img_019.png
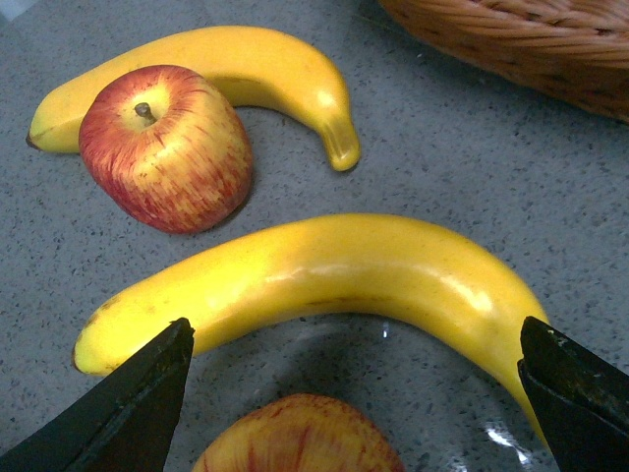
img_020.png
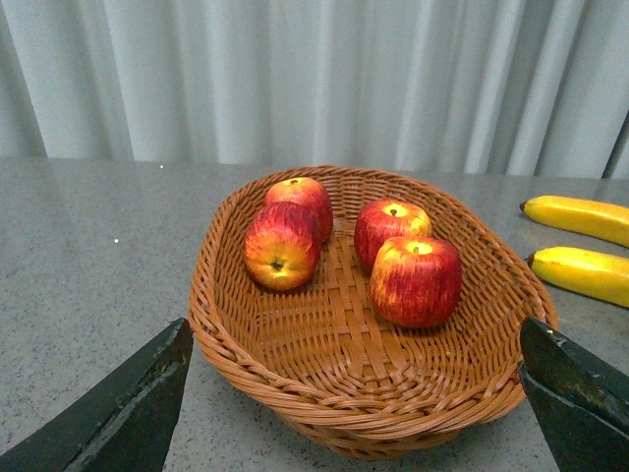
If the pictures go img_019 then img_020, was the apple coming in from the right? No
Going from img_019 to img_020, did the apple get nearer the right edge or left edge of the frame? Right edge
